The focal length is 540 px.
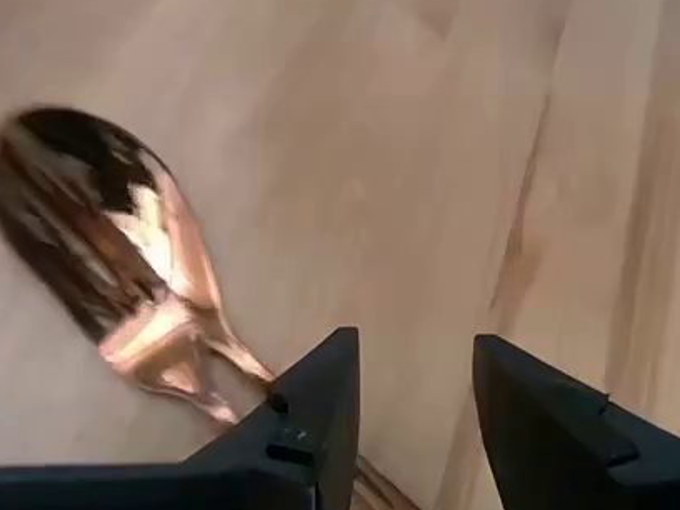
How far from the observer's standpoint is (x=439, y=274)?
7.10 inches

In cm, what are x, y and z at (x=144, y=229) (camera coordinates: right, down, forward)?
(-5.3, -0.7, 14.9)

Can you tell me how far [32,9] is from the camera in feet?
0.550

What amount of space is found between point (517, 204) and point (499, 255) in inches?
0.95

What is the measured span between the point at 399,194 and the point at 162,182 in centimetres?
7.7

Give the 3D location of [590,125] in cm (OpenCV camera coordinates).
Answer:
(10.7, -5.5, 22.5)

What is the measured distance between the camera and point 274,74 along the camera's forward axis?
0.610 feet

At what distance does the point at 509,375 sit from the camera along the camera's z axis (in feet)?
0.266

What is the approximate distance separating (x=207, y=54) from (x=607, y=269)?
0.165m

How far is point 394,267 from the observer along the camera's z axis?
17.6 cm

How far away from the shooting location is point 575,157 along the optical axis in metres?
0.216

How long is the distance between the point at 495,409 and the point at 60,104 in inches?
5.77

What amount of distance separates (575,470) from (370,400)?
101 mm

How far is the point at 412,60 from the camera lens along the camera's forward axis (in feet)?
0.678

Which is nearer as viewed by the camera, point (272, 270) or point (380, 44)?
point (272, 270)

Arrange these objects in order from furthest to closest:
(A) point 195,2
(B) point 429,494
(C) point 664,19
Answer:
(C) point 664,19 → (A) point 195,2 → (B) point 429,494

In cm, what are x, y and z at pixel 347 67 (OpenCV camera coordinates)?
(0.3, -6.8, 19.6)

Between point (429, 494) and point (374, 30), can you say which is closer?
point (429, 494)

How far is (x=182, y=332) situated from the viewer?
14.8 cm

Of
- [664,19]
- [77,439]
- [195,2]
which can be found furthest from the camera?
[664,19]

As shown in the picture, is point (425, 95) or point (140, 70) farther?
point (425, 95)

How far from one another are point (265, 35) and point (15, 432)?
142 mm

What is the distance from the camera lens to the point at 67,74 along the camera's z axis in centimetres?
16.4
